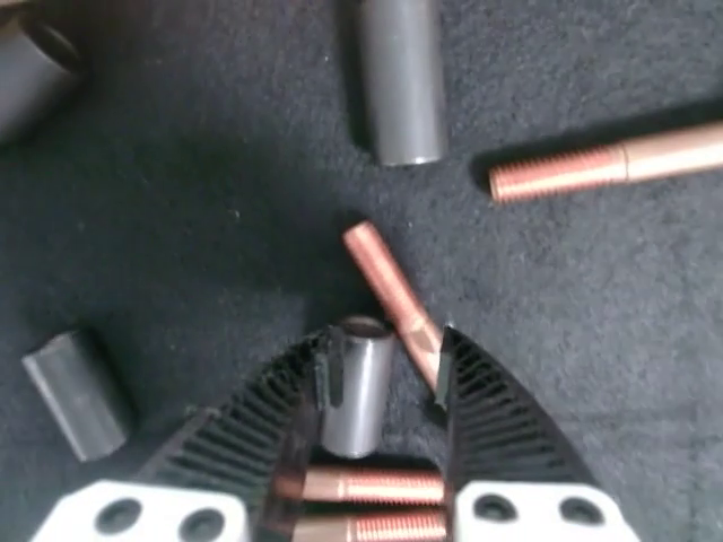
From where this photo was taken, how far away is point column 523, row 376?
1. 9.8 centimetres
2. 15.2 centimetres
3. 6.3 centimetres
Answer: 2
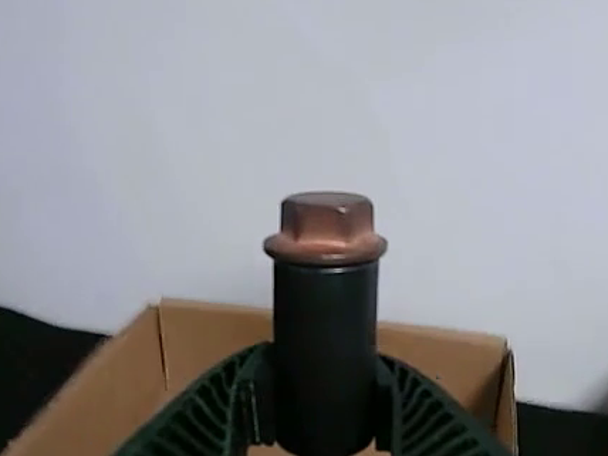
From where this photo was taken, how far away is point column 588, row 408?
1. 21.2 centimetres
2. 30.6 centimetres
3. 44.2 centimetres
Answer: 2
